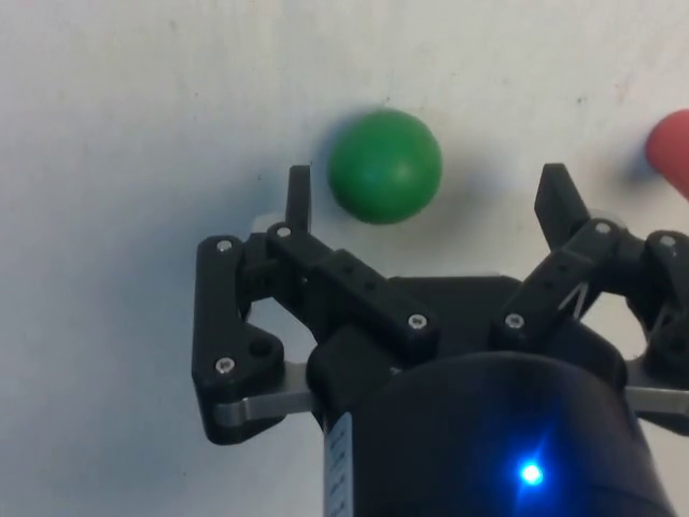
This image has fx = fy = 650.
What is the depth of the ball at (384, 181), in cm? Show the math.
Real size ≈ 4.4 cm
Endpoints: (384, 108), (384, 224)
Apparent size = 224 - 108 = 116 px
Depth = focal length · real size / apparent size = 650 · 4.4 / 116 = 24.7 cm
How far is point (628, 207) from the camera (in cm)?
30.0
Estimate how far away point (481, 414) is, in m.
0.111
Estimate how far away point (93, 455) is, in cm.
36.9
